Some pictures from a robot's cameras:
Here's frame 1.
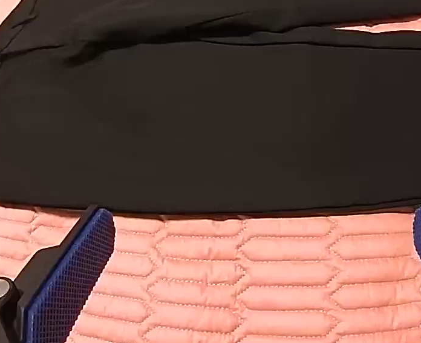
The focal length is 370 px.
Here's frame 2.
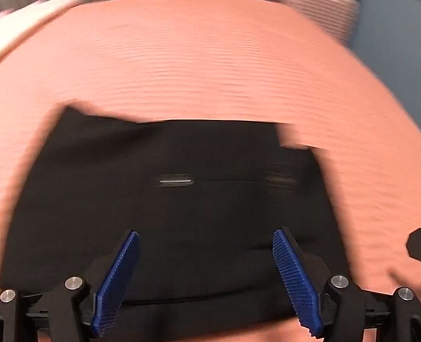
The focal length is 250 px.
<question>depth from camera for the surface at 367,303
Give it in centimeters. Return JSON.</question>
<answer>{"answer_cm": 6.6}</answer>
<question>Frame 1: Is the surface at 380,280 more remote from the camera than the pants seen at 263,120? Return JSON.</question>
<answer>{"answer": false}</answer>
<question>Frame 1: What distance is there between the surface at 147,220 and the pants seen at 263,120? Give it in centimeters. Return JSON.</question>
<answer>{"answer_cm": 12.8}</answer>
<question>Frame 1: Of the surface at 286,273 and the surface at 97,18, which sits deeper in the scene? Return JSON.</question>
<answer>{"answer": "surface at 97,18"}</answer>
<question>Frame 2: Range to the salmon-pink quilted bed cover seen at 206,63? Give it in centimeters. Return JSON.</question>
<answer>{"answer_cm": 48.3}</answer>
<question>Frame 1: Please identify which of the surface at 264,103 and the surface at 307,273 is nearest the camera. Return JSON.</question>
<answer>{"answer": "surface at 307,273"}</answer>
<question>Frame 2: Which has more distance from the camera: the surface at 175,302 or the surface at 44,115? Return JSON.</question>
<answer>{"answer": "surface at 44,115"}</answer>
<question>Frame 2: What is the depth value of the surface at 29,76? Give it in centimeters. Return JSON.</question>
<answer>{"answer_cm": 42.2}</answer>
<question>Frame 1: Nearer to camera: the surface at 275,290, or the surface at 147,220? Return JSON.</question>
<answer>{"answer": "surface at 275,290"}</answer>
